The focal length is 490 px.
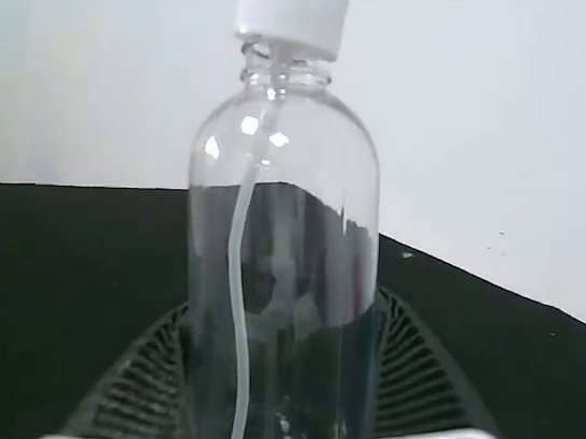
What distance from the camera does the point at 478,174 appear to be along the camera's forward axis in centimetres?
37.8

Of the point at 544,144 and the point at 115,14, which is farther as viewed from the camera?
the point at 115,14

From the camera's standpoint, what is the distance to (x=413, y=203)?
42.1 centimetres

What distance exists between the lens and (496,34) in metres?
0.37

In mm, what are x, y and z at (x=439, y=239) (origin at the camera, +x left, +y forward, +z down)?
(-122, 403, 17)

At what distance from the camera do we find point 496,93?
1.205 ft

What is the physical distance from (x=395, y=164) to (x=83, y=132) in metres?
0.82

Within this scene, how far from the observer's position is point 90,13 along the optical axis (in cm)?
98.3

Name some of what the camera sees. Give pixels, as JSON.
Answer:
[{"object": "bottle", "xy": [282, 232]}]

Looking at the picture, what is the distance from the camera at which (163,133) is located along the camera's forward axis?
77.9 centimetres

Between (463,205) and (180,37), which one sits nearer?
(463,205)

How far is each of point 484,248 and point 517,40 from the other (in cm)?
15.6

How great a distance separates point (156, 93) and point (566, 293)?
668 millimetres

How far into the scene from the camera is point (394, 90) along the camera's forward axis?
17.17 inches

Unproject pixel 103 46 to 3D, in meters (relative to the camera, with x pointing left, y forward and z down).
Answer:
(0.362, 0.943, -0.330)

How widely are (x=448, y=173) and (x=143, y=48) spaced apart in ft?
2.04

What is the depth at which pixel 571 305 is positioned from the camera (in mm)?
330

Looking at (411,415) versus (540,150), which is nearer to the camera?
(411,415)
